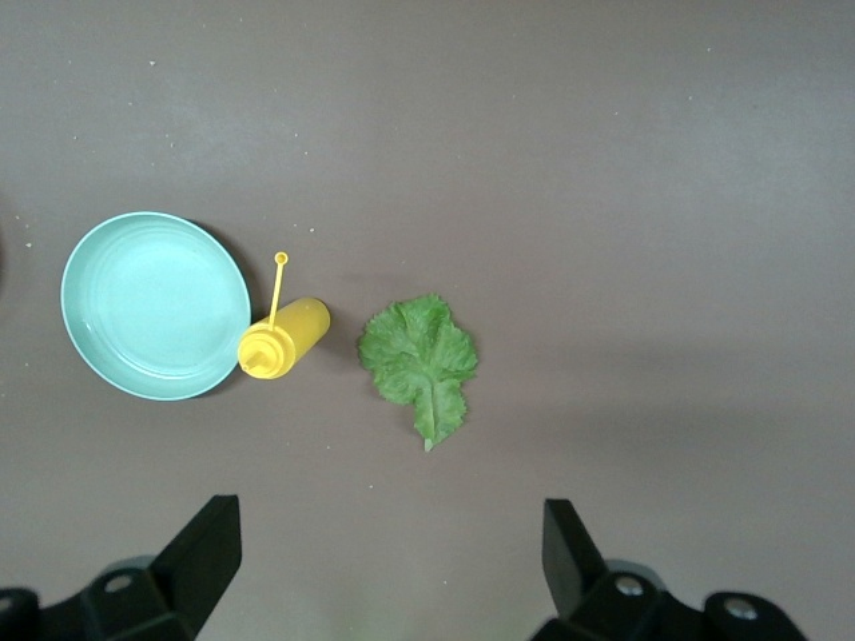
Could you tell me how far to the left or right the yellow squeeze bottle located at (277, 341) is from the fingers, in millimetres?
left: 108mm
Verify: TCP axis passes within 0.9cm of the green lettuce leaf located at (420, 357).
no
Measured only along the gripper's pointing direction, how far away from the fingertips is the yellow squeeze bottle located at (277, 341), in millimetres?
248mm
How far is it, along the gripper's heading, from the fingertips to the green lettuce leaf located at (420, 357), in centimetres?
38.6cm
